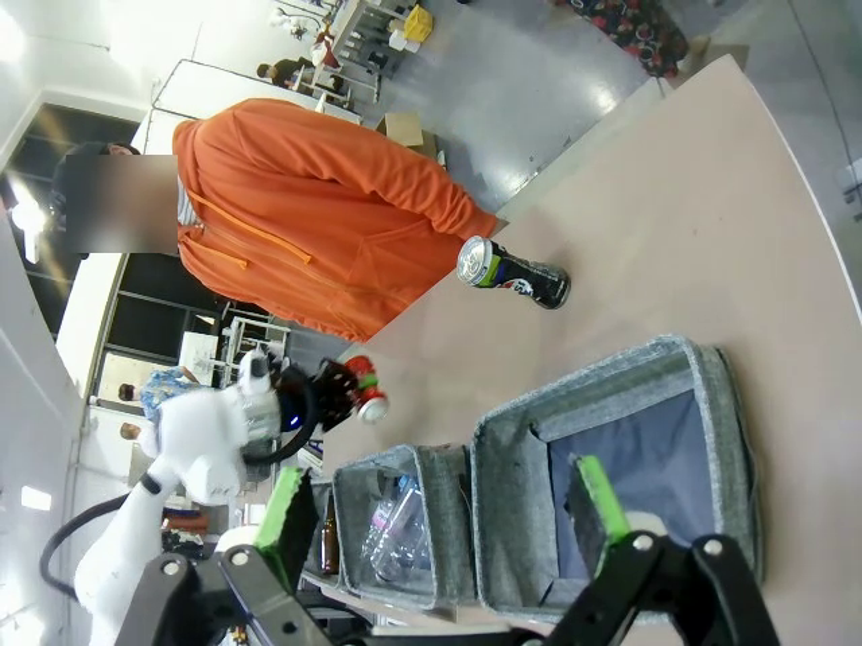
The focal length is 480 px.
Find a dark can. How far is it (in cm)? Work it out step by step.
Position in the image: (511, 277)
Edge pixels: (459, 254), (565, 297)
Span in pixels = √((565 - 459)² + (297 - 254)²) = 114 px
Actual span ≈ 14.0 cm
Depth = focal length × actual span / span in pixels = 480 × 14.0 / 114 = 58.9 cm
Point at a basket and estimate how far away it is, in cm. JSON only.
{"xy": [737, 473], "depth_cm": 29.5}
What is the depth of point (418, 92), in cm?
388.1
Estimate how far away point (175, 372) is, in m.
4.37
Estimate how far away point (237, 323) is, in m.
5.92
